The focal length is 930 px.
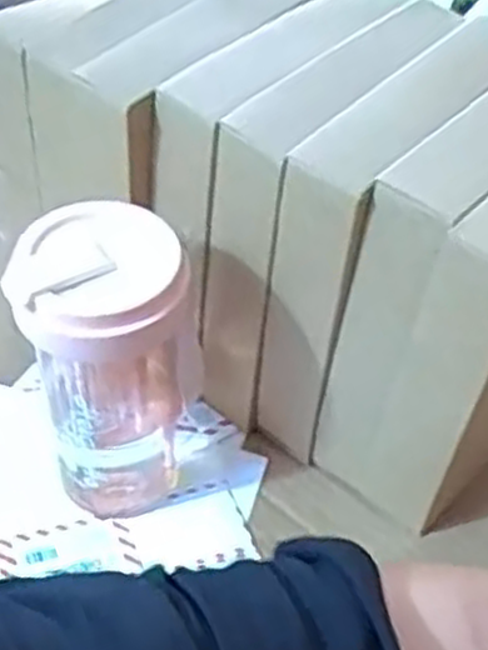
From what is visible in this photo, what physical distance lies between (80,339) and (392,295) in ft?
0.481

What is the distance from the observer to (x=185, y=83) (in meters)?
0.473

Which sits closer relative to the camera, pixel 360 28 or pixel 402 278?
pixel 402 278

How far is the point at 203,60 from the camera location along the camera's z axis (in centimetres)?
48.6

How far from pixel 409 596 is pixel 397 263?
0.162 m

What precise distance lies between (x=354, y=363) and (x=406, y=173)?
105 millimetres

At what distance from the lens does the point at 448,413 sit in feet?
1.511

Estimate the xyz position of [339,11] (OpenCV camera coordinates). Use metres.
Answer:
(0.049, -0.165, 0.527)

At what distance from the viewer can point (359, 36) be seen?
1.674 feet

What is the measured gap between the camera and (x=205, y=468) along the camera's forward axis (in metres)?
0.562

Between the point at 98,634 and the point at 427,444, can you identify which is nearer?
the point at 98,634

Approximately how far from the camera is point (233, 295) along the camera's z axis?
51.2 cm

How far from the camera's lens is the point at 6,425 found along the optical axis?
23.76 inches

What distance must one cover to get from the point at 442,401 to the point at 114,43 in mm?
250

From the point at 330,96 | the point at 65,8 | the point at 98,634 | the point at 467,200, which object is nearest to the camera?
the point at 98,634

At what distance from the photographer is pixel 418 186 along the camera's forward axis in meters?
0.421

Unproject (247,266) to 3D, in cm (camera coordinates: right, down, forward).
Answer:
(0.1, -2.9, 49.0)

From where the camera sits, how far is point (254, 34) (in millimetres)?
506

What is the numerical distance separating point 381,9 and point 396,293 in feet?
0.581

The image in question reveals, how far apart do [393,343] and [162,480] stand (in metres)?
0.162

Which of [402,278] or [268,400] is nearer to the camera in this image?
[402,278]

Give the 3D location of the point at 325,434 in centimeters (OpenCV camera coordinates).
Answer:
(4.7, 6.3, 53.5)

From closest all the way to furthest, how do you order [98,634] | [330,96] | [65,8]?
[98,634] → [330,96] → [65,8]
